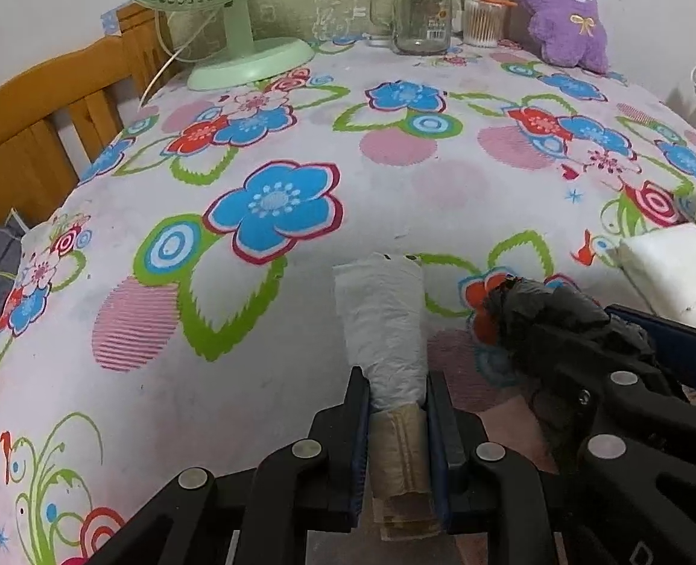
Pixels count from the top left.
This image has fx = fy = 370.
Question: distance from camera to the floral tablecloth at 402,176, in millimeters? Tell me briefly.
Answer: Along the camera's viewing axis, the floral tablecloth at 402,176 is 221 millimeters out.

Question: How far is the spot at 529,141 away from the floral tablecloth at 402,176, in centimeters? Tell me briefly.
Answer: Going straight from the spot at 529,141 to the floral tablecloth at 402,176 covers 11.4 centimeters.

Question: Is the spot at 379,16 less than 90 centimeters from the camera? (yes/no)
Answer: Yes

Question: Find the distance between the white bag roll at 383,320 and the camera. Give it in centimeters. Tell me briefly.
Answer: The camera sees the white bag roll at 383,320 at a depth of 11.5 centimeters.

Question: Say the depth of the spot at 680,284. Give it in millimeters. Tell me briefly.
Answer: Relative to the camera, the spot at 680,284 sits at a depth of 123 millimeters.

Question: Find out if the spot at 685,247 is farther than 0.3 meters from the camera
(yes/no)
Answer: No

